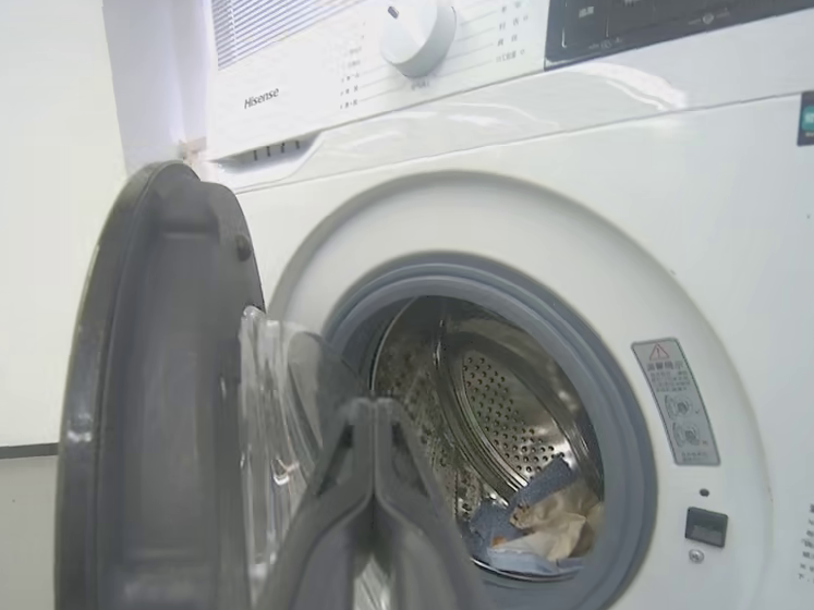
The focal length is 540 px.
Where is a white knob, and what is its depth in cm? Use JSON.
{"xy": [417, 36], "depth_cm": 36.3}
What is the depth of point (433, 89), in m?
0.37
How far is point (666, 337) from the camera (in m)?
0.32
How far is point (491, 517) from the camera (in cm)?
66.5
